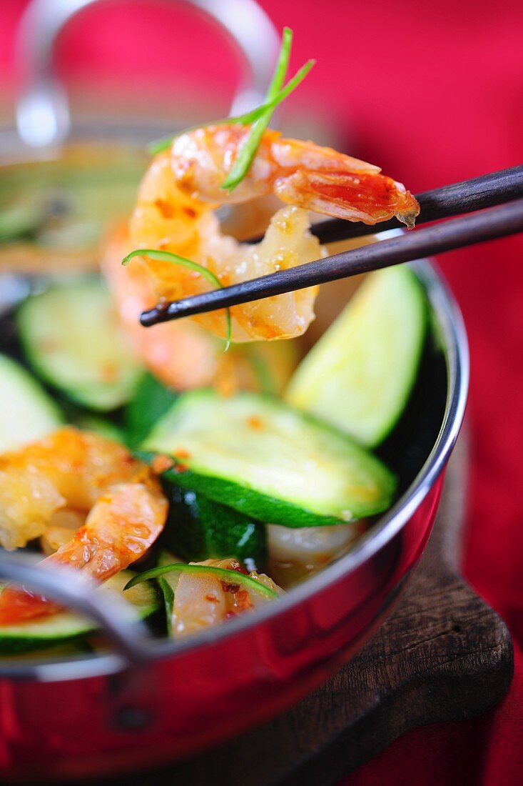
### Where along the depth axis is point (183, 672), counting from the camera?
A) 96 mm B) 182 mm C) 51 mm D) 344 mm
B

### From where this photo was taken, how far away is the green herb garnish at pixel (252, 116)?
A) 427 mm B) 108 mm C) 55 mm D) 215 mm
D

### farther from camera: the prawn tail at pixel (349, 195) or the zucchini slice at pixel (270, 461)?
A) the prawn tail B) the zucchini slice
B

